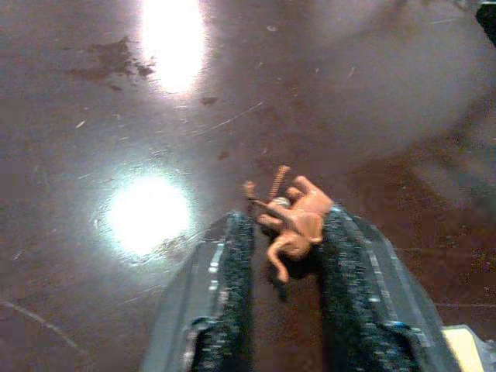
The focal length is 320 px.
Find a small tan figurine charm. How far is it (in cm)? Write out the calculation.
Location: (298, 221)
Opposite edges: (272, 229), (332, 202)
Apparent size = √((332 - 272)² + (229 - 202)²) = 66 px
Actual size ≈ 2.2 cm
Depth = focal length × actual size / apparent size = 320 × 2.2 / 66 = 10.7 cm
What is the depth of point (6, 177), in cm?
11.0
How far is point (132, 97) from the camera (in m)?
0.140
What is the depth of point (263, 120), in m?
0.146
